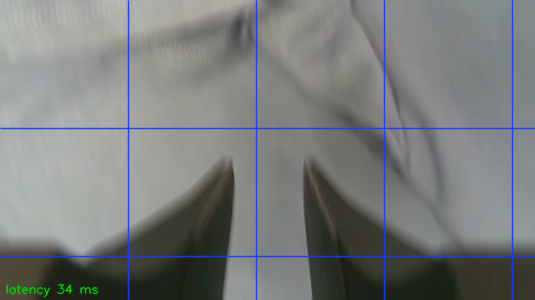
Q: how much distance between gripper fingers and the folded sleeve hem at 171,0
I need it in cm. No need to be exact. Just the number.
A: 7
